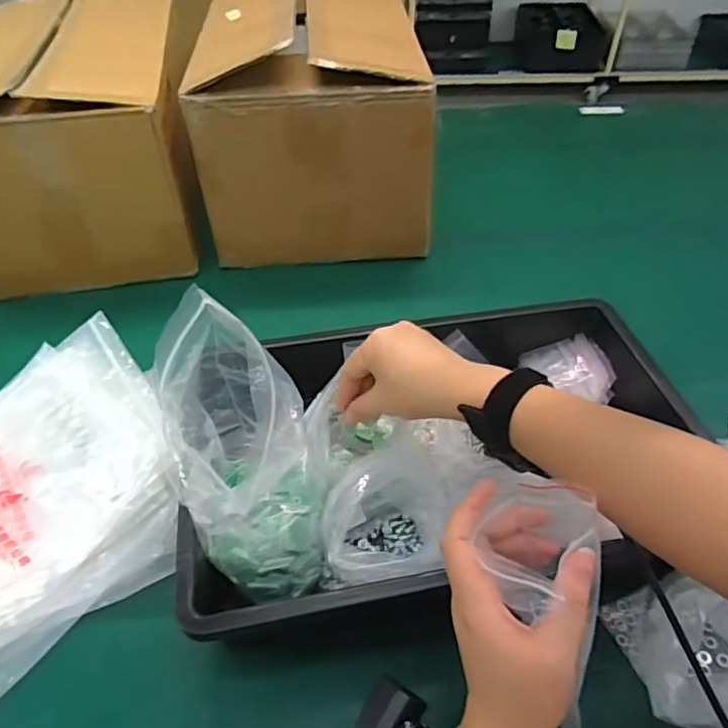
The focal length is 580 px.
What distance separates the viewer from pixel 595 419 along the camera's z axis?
14.34 inches

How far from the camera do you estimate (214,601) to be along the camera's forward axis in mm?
450

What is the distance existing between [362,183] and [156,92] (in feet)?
0.875

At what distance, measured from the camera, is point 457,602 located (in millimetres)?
326

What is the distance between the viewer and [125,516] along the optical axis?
478 mm

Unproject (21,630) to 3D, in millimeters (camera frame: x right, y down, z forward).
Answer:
(-264, 208, 439)

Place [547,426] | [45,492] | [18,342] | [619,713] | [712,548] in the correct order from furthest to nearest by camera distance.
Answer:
[18,342], [45,492], [619,713], [547,426], [712,548]

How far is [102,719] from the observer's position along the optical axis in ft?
1.344

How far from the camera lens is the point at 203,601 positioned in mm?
444

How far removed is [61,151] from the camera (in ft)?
2.254

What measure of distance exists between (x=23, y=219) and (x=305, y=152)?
34.4 centimetres

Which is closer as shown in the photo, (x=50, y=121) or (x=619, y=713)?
(x=619, y=713)

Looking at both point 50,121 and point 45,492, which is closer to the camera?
point 45,492

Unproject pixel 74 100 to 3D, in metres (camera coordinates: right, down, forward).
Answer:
(-0.322, -0.291, 0.682)

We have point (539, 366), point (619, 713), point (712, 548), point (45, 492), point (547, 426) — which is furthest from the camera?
point (539, 366)

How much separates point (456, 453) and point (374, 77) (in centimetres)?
45.0

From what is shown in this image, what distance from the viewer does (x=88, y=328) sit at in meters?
0.595

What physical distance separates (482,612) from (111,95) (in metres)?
0.688

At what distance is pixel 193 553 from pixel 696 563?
1.081 ft

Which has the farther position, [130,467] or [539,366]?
[539,366]

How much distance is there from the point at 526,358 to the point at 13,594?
1.757 feet

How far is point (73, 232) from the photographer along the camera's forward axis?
0.734 meters

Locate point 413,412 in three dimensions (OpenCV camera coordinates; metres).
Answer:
(0.038, 0.038, 0.434)
